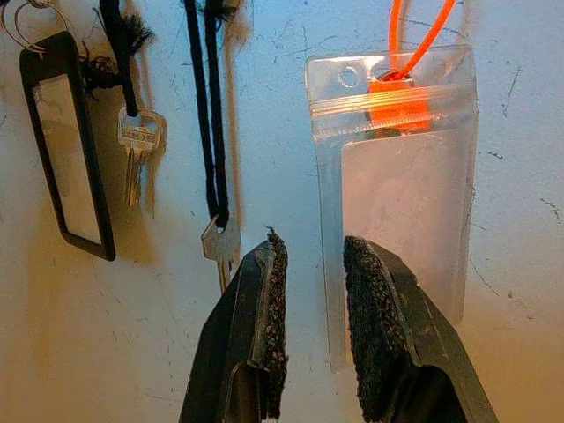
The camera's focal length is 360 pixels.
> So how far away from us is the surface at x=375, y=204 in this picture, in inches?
About 4.7in from the camera.
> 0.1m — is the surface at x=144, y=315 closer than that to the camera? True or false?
false
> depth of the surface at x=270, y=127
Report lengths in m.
Around 0.140m.
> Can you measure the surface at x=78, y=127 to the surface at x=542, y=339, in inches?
It's about 8.1in.
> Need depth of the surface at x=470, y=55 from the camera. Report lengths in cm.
The camera is 10.7cm from the surface at x=470, y=55.
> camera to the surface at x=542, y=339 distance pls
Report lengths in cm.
Roughly 12.2cm from the viewpoint.
